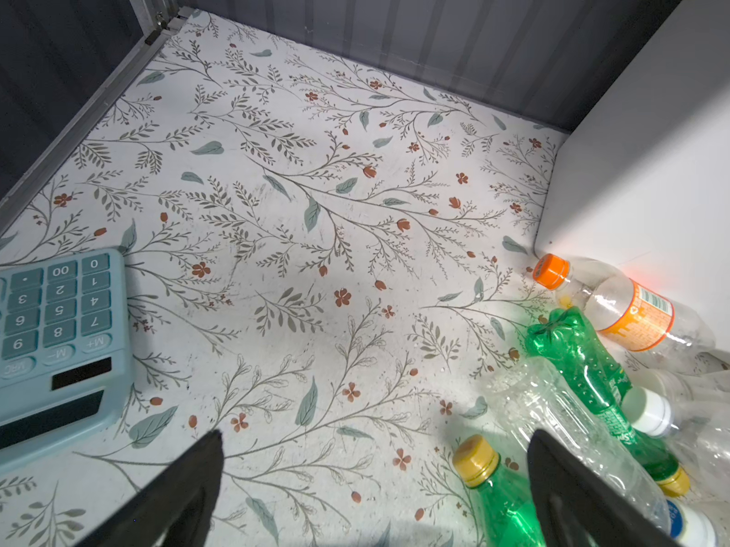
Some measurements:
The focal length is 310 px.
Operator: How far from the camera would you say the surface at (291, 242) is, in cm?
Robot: 30.4
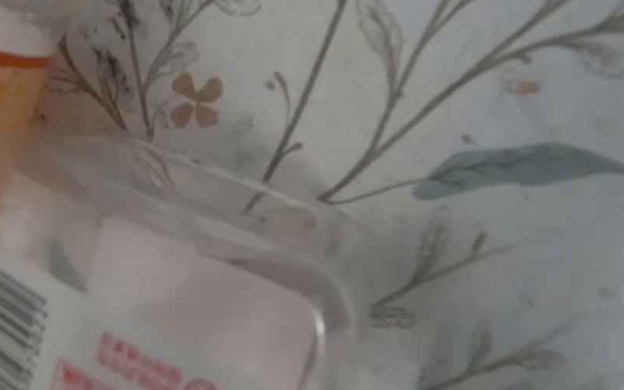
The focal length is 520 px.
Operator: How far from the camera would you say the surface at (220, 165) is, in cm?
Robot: 11.1
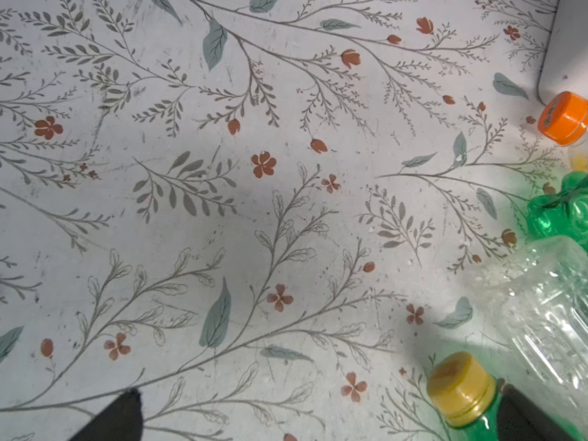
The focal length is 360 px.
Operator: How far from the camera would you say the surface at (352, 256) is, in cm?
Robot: 22.3
